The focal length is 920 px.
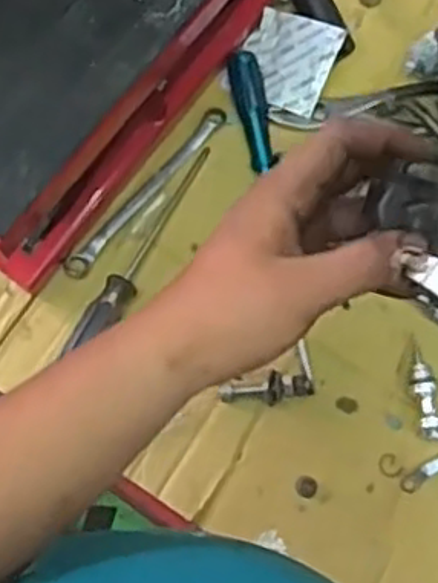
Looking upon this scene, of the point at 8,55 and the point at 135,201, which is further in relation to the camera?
the point at 135,201

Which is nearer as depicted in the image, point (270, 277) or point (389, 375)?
point (270, 277)

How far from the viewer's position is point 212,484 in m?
0.74

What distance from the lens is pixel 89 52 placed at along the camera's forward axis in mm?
634

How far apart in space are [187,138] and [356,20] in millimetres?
193

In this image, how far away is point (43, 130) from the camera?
2.041 ft

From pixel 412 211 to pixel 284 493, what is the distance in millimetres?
385

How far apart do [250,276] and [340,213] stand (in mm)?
83

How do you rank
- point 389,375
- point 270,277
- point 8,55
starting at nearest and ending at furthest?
1. point 270,277
2. point 8,55
3. point 389,375

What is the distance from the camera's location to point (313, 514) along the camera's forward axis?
73.8cm

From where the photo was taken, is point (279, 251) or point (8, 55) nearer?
point (279, 251)

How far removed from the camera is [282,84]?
798 mm

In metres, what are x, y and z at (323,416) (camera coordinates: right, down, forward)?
(0.082, 0.099, 0.753)

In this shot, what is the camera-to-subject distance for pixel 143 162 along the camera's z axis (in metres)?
0.78

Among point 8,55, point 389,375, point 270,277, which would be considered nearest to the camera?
point 270,277

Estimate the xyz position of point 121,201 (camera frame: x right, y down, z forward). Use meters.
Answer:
(-0.082, -0.077, 0.773)

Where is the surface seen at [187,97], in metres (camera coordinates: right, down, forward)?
(-0.027, -0.167, 0.783)

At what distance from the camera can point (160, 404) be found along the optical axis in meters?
0.41

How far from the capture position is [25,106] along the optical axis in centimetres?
62.7

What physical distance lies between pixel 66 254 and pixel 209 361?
0.37 metres

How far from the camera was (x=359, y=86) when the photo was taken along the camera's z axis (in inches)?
33.68

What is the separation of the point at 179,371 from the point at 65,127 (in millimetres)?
275

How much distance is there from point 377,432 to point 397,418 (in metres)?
0.02
